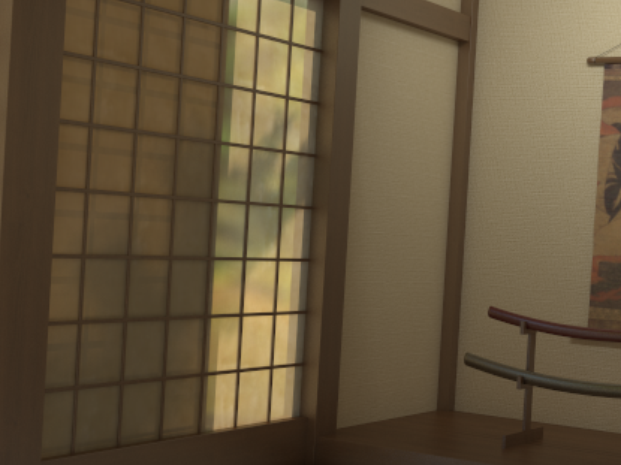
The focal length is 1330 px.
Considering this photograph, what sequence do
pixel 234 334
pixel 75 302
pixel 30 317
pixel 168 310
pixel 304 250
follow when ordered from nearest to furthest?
pixel 30 317, pixel 75 302, pixel 168 310, pixel 234 334, pixel 304 250

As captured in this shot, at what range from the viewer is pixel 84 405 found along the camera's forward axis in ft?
16.9

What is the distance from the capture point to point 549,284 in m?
7.20

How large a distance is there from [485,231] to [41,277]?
3286 millimetres

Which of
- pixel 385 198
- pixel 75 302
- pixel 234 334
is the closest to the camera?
pixel 75 302

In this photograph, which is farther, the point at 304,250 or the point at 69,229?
the point at 304,250

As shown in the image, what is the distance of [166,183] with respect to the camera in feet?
18.0

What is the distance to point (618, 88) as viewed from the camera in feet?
22.9

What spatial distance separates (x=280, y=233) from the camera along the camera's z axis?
6.15m

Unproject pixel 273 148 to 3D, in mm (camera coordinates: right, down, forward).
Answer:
(-168, -381, 6064)

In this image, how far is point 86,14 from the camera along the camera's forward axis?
16.5 ft

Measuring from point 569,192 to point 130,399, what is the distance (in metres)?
2.92

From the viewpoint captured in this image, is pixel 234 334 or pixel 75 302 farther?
pixel 234 334

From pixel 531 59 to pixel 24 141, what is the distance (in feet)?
11.5

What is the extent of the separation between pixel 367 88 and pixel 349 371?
1429mm

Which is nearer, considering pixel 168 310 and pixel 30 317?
pixel 30 317

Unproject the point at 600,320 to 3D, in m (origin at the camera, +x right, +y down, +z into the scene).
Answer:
(1.55, 0.47, 7.02)

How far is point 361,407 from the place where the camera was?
6.81 metres

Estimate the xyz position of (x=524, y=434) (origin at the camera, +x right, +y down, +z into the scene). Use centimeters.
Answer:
(105, 99, 644)

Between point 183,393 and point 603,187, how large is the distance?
269 centimetres

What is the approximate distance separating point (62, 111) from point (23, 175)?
1.24ft

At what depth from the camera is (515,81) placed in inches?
290

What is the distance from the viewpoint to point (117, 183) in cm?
523
